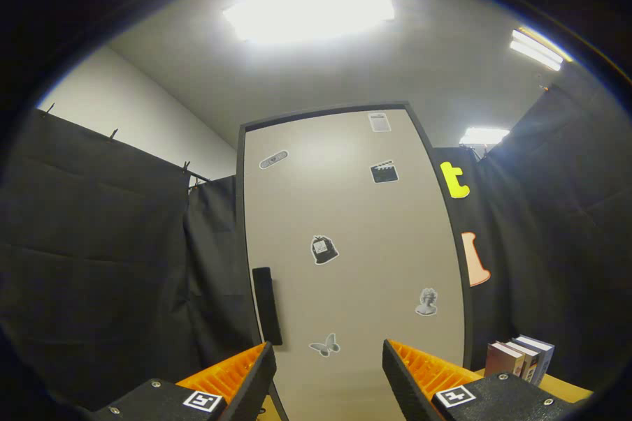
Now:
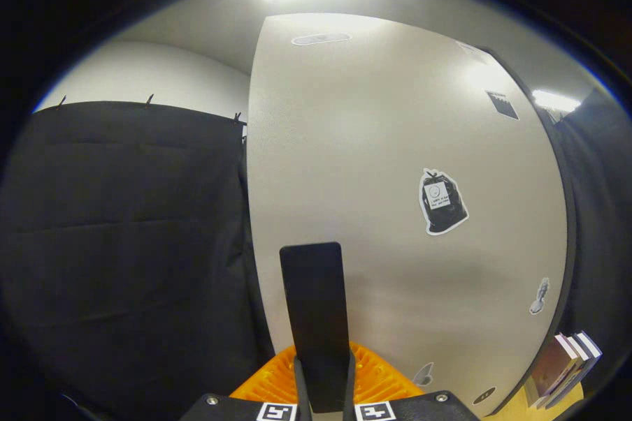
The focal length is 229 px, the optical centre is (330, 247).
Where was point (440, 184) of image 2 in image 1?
[322, 241]
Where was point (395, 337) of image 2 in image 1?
[310, 306]
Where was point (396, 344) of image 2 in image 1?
[311, 310]
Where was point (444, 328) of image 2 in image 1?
[332, 301]
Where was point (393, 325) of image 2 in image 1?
[308, 300]
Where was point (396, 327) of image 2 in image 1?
[309, 301]
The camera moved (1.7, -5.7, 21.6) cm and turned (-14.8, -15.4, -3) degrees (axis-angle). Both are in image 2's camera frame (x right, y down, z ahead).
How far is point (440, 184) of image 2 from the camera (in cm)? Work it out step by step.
Match in image 1: (322, 241)
Lens distortion: too large to triangulate
Estimated depth ~ 12.5 cm
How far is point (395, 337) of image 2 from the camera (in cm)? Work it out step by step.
Match in image 1: (310, 306)
Lens distortion: too large to triangulate
Estimated depth ~ 14.3 cm
